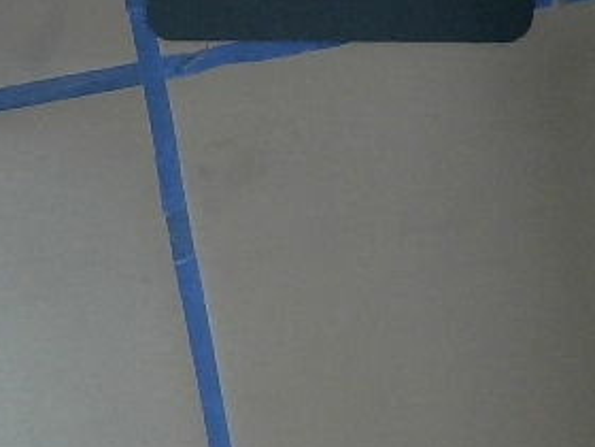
the spot at <502, 358> depth from viewpoint: 45.9 centimeters.
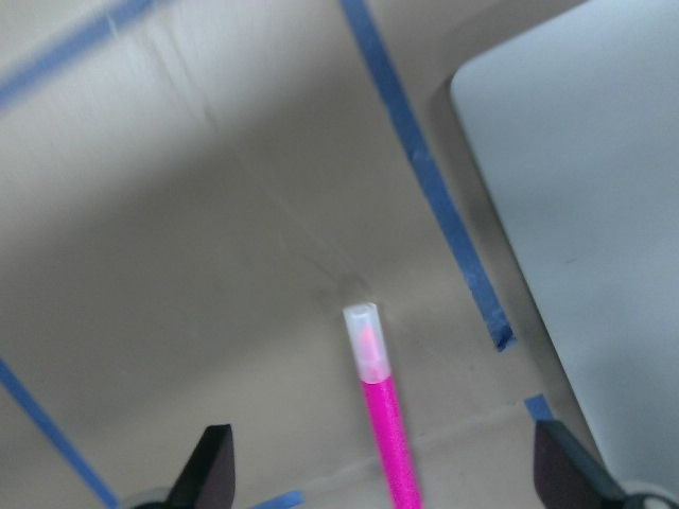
the pen at <383, 424> depth from viewpoint: 25.1 centimeters.
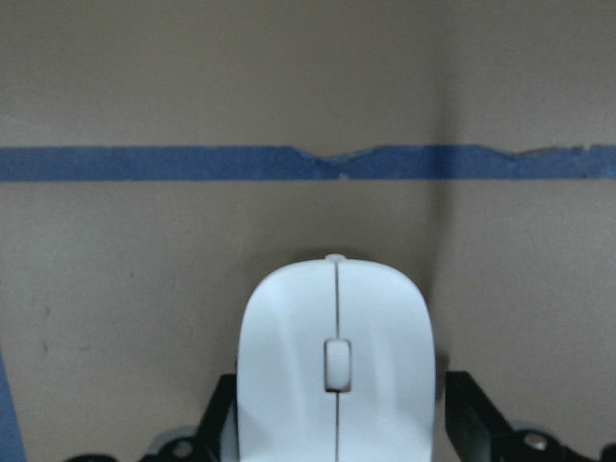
the mouse at <336, 357> depth from viewpoint: 12.4 centimeters.
